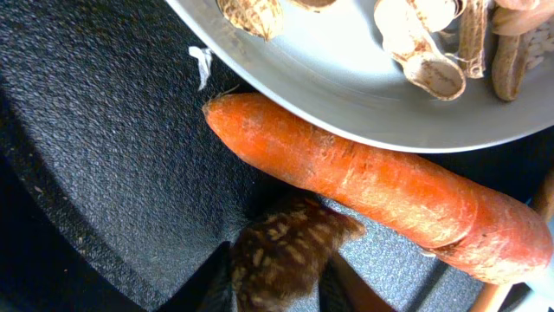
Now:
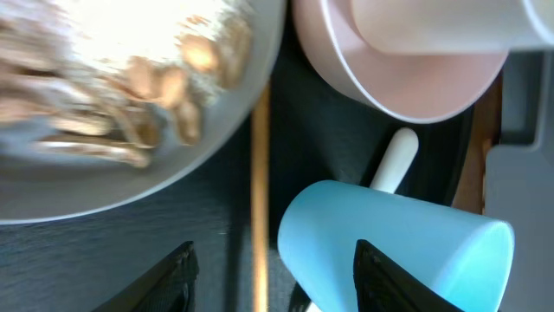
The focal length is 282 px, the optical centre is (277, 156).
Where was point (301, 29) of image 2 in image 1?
out of view
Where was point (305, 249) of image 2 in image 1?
out of view
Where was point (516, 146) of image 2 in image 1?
out of view
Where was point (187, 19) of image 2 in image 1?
out of view
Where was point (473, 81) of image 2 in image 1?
out of view
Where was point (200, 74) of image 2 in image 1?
out of view
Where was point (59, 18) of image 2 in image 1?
out of view
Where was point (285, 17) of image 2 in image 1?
out of view
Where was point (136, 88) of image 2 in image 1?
out of view
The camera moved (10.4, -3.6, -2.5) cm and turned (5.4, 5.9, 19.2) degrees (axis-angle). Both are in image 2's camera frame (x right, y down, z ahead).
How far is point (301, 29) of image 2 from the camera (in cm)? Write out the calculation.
Match in image 1: out of view, so can't triangulate
Depth by eye ≈ 13.6 cm
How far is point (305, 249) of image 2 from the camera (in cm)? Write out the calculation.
Match in image 1: out of view, so can't triangulate
Depth by eye ≈ 13.5 cm
